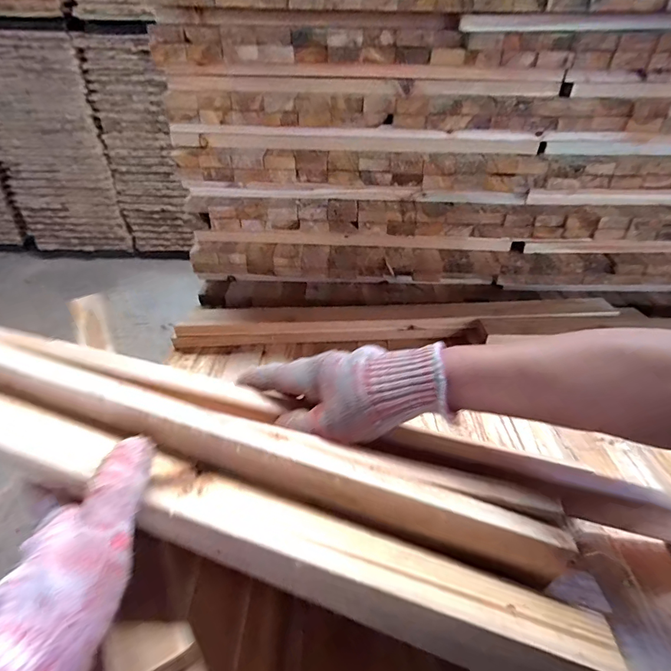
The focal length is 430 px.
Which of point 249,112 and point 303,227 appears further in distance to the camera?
point 303,227

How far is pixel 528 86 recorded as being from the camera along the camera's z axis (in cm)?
53.9

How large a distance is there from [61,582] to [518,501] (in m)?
0.270

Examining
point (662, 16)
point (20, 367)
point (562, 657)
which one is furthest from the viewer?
point (662, 16)

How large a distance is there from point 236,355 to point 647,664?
18.93 inches

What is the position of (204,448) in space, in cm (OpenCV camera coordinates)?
(-8.8, 7.5, 28.5)

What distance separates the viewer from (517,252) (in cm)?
66.2

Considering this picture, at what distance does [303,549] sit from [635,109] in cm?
62.3

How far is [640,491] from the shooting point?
322mm

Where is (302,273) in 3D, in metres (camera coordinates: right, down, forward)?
(-0.051, -0.095, 0.651)

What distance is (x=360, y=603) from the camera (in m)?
0.256

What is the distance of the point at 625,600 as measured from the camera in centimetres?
31.9

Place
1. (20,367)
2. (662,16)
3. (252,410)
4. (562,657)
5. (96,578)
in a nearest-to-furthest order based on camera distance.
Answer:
(96,578) < (562,657) < (20,367) < (252,410) < (662,16)

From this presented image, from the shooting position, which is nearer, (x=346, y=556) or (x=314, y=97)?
(x=346, y=556)

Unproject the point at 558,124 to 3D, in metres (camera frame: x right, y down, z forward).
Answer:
(0.281, -0.266, 0.541)

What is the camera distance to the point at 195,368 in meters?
0.549

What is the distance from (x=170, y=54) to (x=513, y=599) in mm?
638

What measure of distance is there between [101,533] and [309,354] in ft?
1.289

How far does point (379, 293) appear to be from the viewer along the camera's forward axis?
704 mm

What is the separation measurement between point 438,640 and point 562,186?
545mm

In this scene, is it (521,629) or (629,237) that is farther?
(629,237)

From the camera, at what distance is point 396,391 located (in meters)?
0.300

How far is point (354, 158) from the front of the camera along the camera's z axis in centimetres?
57.1
